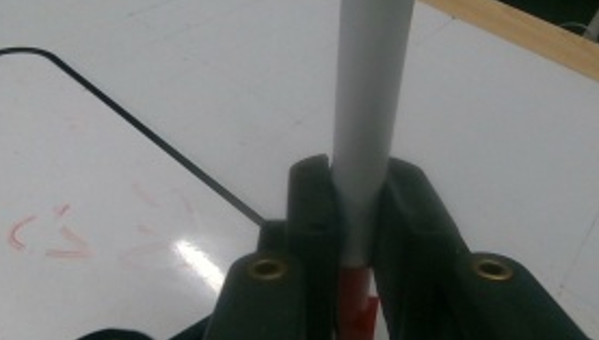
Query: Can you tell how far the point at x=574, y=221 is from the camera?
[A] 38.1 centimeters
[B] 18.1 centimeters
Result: B
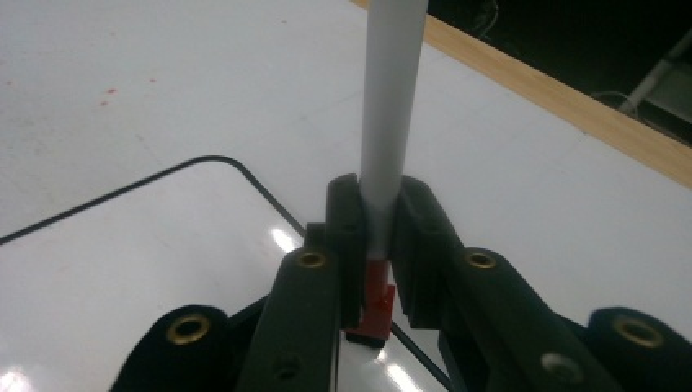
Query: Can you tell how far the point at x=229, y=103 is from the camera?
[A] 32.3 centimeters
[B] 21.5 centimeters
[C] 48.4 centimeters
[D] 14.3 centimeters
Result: B
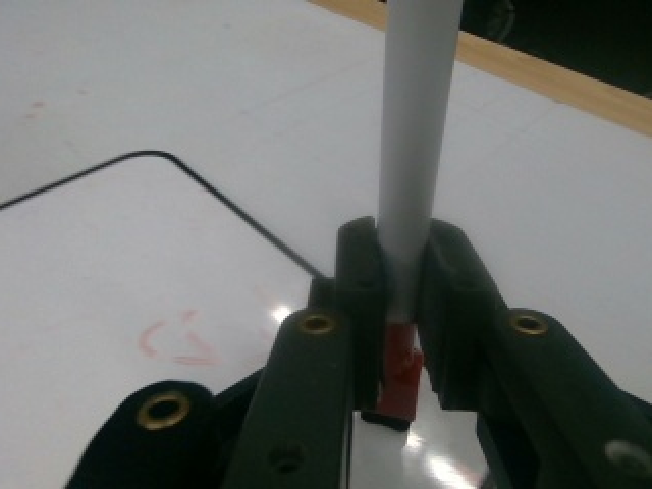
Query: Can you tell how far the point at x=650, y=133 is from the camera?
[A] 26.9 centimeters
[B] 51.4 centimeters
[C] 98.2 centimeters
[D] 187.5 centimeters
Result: A
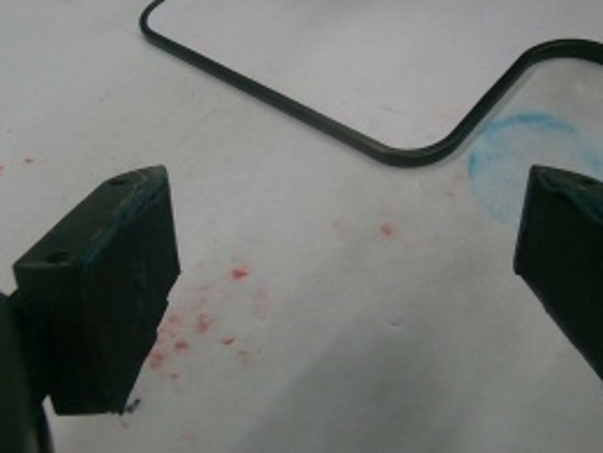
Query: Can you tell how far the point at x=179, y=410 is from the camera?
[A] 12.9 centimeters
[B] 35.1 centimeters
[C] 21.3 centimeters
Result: A
